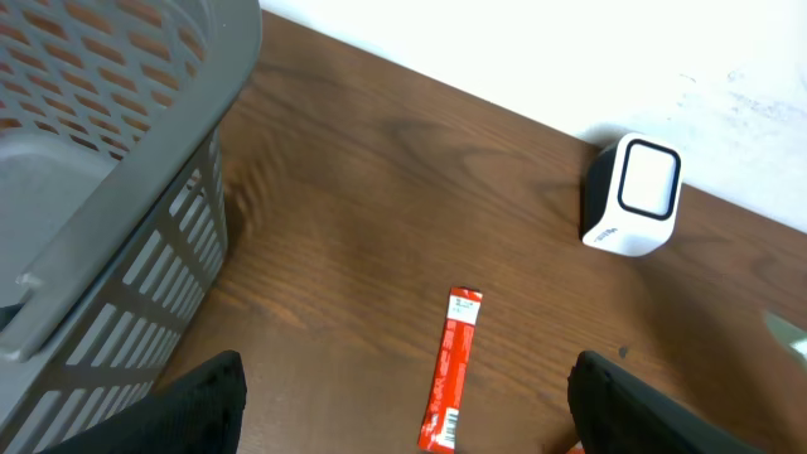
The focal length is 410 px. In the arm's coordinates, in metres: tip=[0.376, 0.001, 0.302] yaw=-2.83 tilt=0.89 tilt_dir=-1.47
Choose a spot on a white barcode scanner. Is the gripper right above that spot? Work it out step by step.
White barcode scanner: at (632, 189)
Going straight down, the gripper lands at: (318, 393)
Gap right in the image: about 0.320 m
Gap up in the image: about 0.213 m
Image right, in the arm's axes = (cos(yaw), sin(yaw)) = (cos(-2.83), sin(-2.83)) = (-0.952, -0.307)
Image up, in the arm's axes = (-sin(yaw), cos(yaw)) = (0.307, -0.952)
Move = gap right * image right + gap up * image up = 0.320 * (-0.952, -0.307) + 0.213 * (0.307, -0.952) = (-0.239, -0.301) m
New position = tip + move = (0.376, 0.001) + (-0.239, -0.301) = (0.137, -0.300) m
Length of the move = sqrt((-0.239)^2 + (-0.301)^2) = 0.384 m
Lined up (within 0.02 m)? 0.384 >= 0.02, so no
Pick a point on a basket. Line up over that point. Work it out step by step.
Basket: at (124, 69)
Going straight down, the gripper lands at: (318, 393)
Gap right in the image: about -0.145 m
Gap up in the image: about 0.178 m
Image right, in the arm's axes = (cos(yaw), sin(yaw)) = (cos(-2.83), sin(-2.83)) = (-0.952, -0.307)
Image up, in the arm's axes = (-sin(yaw), cos(yaw)) = (0.307, -0.952)
Move = gap right * image right + gap up * image up = -0.145 * (-0.952, -0.307) + 0.178 * (0.307, -0.952) = (0.193, -0.125) m
New position = tip + move = (0.376, 0.001) + (0.193, -0.125) = (0.569, -0.124) m
Length of the move = sqrt(0.193^2 + (-0.125)^2) = 0.230 m
Lined up before the move (within 0.02 m)? 0.230 >= 0.02, so no
